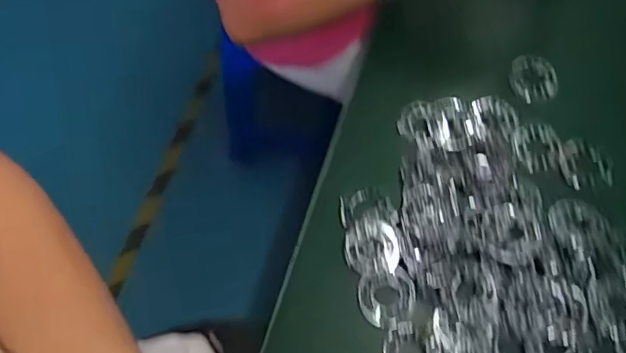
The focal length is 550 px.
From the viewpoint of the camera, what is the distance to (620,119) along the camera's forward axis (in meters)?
0.753

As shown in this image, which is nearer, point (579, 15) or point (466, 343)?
point (466, 343)

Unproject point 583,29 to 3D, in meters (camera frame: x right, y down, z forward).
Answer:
(0.351, -0.191, 0.720)

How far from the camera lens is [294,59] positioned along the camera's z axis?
0.953m

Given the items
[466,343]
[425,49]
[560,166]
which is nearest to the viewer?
[466,343]

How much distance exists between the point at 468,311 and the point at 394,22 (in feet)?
1.198

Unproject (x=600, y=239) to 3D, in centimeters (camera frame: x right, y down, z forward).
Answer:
(32.0, 7.0, 61.5)

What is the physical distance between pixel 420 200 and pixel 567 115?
0.301m

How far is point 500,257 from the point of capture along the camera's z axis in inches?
23.25

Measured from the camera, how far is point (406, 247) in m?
0.611

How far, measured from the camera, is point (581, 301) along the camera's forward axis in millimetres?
555

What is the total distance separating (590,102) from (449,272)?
0.351m

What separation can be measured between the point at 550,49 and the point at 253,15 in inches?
15.79

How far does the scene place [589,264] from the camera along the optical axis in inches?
23.63

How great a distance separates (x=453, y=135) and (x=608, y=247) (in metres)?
0.211

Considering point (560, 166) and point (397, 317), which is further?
point (560, 166)

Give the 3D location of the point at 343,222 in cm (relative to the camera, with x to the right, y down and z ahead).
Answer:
(3.6, 5.3, 64.7)

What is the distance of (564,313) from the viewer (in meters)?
0.562

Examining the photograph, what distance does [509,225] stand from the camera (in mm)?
601

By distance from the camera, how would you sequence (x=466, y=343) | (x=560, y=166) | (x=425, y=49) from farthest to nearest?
(x=425, y=49) → (x=560, y=166) → (x=466, y=343)

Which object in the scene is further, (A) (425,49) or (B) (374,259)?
(A) (425,49)

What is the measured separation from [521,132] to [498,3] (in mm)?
167

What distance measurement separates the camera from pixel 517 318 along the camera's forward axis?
56.9cm
